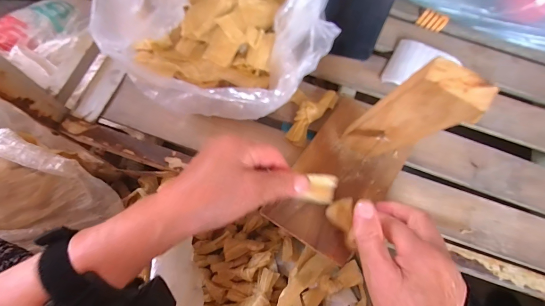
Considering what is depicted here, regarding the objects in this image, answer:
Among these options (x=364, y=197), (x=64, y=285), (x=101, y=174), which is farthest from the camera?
(x=101, y=174)

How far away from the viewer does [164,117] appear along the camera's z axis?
34.0 cm

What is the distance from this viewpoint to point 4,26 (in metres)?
0.528

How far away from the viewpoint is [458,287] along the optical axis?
22.7cm

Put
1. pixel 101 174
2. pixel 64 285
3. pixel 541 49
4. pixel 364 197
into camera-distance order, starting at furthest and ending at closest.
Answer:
pixel 101 174, pixel 541 49, pixel 364 197, pixel 64 285

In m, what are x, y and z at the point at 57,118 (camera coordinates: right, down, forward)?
(-0.239, -0.038, 0.320)

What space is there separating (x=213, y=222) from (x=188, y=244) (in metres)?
0.153

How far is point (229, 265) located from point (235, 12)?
1.023 ft

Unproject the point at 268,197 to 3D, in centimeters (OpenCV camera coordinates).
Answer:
(-0.3, 3.6, 23.3)

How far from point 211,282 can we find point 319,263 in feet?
0.474

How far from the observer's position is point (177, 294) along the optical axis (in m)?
0.322

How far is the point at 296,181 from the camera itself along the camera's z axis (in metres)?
0.252

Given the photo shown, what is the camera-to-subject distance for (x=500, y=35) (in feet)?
1.333

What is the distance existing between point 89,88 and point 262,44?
210 millimetres

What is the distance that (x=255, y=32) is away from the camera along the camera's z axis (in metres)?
0.318

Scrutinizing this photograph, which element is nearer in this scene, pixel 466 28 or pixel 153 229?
pixel 153 229

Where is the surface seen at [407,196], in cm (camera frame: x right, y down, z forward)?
(15.6, 5.0, 33.4)

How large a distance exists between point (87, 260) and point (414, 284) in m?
0.226

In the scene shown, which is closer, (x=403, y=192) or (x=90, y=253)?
(x=90, y=253)

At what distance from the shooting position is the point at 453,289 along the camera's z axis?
0.728ft

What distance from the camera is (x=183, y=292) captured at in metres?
0.328

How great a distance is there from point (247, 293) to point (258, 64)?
29.0 centimetres

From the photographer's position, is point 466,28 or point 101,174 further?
point 101,174
